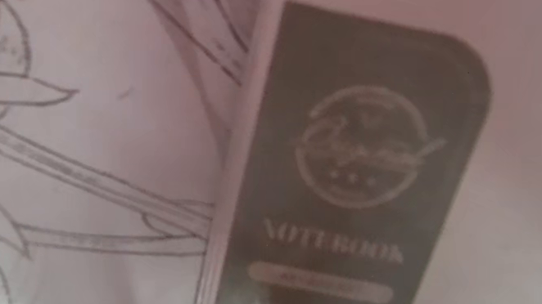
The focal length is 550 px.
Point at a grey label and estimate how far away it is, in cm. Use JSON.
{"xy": [377, 94], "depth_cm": 7.7}
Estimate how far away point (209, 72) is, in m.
0.08
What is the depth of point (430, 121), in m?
0.08
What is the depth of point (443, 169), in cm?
8.0
